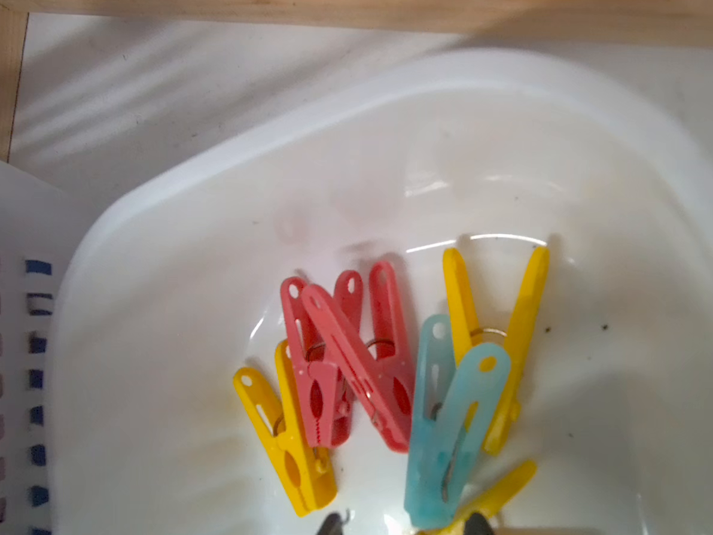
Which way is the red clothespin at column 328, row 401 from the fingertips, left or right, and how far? Left: 2.4 cm
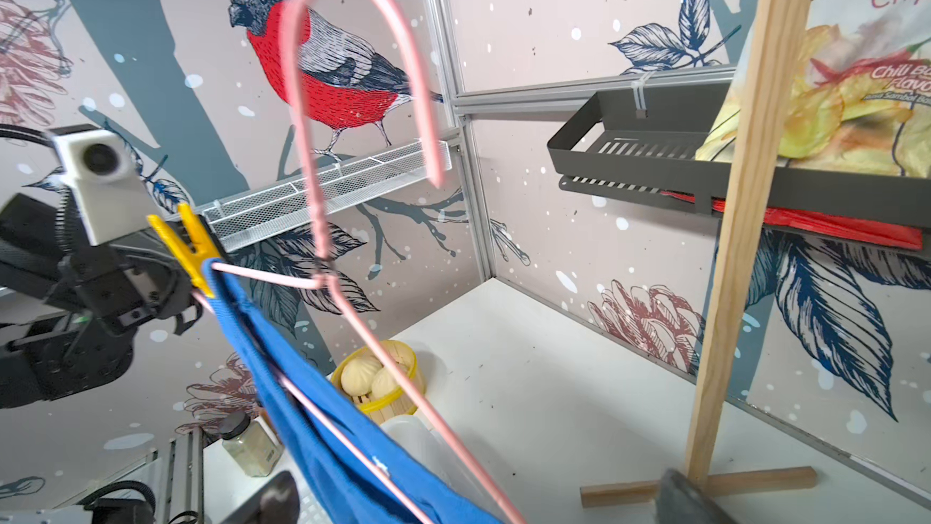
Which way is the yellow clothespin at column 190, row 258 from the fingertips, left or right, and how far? Left: 18.0 cm
